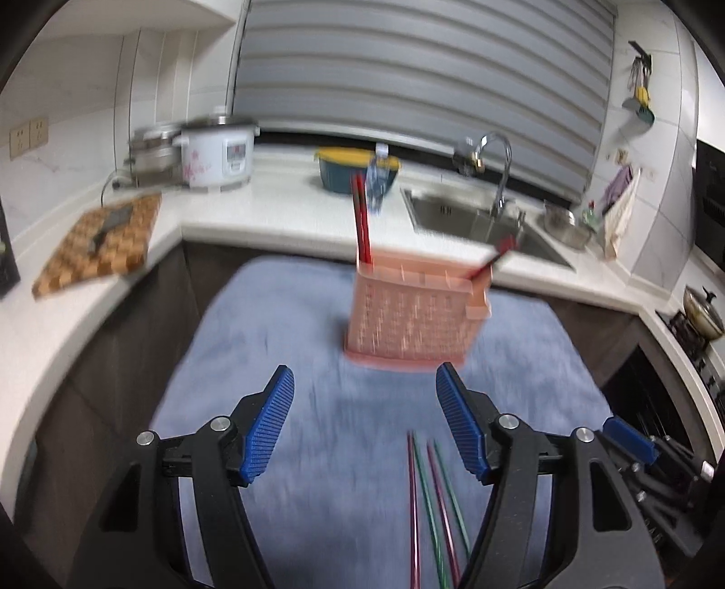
The z-distance from the camera to the surface at column 435, row 152 is 103.7 cm.
The z-distance from the camera to the surface at column 375, row 80 is 83.4 cm.
The Euclidean distance from the surface at column 385, row 151 to the surface at column 357, row 65 measures 54.2 cm.
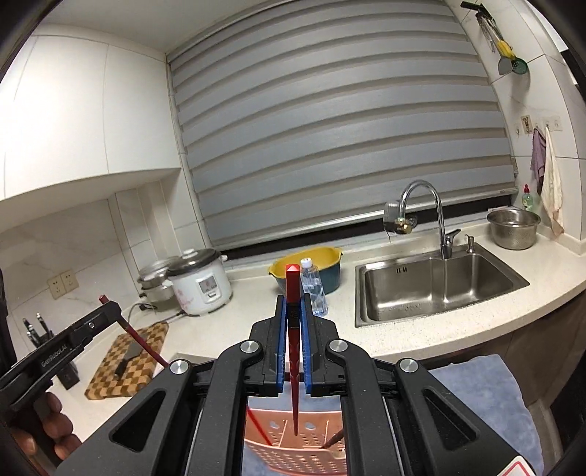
The z-distance from the camera to the surface at column 371, row 182 is 91.8 cm.
The z-distance from the camera to the surface at column 301, row 123 is 90.5 cm.
The Euclidean distance from the surface at column 301, row 123 to the surface at column 315, row 183 measures 28.4 cm.
